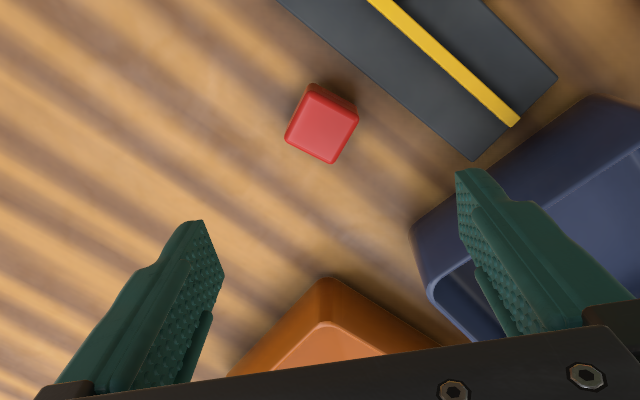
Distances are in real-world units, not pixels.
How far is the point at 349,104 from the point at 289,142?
0.147 ft

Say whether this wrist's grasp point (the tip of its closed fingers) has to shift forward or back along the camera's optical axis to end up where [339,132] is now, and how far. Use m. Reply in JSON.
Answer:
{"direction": "forward", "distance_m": 0.083}

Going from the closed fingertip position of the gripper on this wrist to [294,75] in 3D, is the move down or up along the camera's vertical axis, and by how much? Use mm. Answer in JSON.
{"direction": "up", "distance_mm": 89}

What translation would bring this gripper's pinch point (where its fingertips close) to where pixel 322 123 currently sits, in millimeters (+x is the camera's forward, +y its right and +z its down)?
(80, -3, -56)

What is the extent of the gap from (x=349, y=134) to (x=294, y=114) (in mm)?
35

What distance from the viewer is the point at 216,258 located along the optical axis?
0.158 metres

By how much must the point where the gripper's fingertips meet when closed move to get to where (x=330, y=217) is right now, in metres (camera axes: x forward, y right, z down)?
(0.144, 0.003, 0.003)

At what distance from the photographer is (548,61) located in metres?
0.244

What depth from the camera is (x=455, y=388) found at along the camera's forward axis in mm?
56

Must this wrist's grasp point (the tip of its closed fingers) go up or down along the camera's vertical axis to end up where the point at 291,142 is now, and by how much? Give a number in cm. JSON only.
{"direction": "up", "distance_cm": 4.5}

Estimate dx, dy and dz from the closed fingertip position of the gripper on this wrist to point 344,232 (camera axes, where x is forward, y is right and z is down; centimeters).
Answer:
(14.9, 1.4, 1.4)

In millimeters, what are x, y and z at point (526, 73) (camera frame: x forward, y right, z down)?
(235, 123, -75)

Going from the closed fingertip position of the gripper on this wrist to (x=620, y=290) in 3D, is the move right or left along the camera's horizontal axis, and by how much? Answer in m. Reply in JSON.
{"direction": "right", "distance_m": 0.055}

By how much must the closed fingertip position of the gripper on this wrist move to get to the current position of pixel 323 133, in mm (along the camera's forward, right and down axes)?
(83, -2, -50)

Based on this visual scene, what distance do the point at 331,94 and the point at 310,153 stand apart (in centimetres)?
3.9

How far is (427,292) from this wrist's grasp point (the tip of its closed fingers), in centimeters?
11.5

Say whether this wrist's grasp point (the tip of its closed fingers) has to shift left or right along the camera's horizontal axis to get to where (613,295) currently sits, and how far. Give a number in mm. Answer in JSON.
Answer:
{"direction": "right", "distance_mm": 53}

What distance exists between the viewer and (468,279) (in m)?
0.313

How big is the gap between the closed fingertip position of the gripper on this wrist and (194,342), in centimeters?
6.3

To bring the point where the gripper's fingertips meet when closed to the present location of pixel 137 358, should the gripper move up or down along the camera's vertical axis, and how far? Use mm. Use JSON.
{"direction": "down", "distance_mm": 27}
